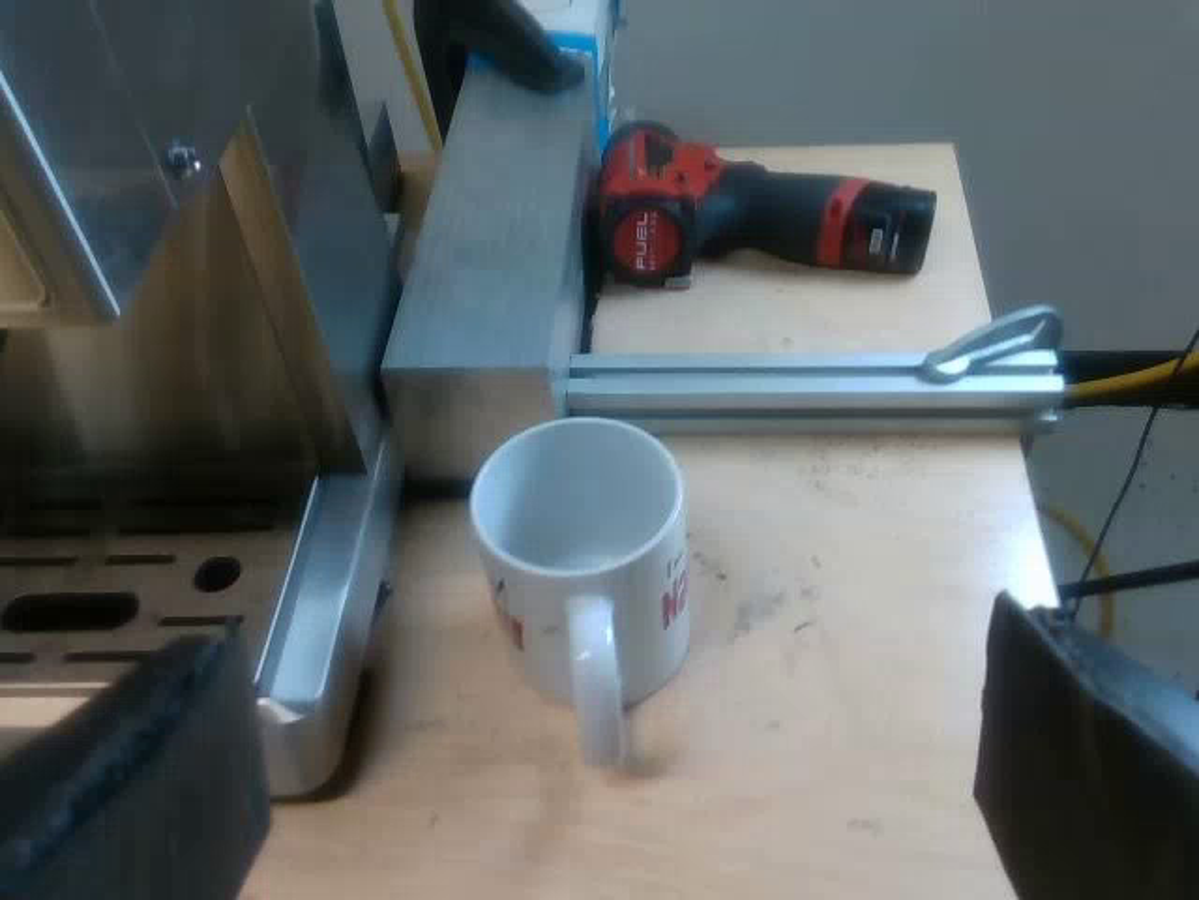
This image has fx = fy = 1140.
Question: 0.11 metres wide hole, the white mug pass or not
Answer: Yes

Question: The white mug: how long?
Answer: Approximately 0.134 metres

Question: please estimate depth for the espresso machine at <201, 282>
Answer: Approximately 0.440 metres

